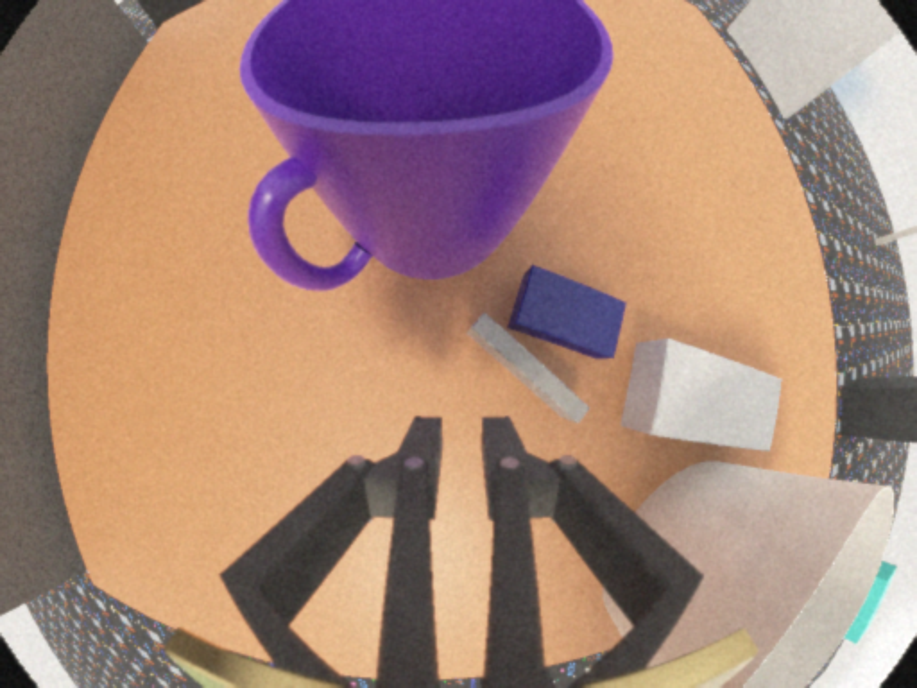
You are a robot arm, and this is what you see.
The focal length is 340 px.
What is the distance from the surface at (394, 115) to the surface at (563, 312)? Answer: Approximately 12.9 centimetres
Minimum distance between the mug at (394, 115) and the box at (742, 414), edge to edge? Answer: Approximately 9.1 centimetres
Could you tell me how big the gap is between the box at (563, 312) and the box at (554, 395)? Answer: Approximately 0.7 centimetres
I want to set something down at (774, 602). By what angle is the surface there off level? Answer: Approximately 87 deg
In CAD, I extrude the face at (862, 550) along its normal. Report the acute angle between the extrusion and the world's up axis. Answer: Approximately 86 deg
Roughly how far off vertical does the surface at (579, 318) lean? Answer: Approximately 90 deg
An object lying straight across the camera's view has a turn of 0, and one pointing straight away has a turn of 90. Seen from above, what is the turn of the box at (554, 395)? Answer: Approximately 41 deg
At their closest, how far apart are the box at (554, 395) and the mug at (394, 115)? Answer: Approximately 2.3 centimetres
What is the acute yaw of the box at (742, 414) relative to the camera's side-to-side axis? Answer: Approximately 13 deg
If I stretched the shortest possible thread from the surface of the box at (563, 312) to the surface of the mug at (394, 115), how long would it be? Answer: Approximately 1.8 centimetres
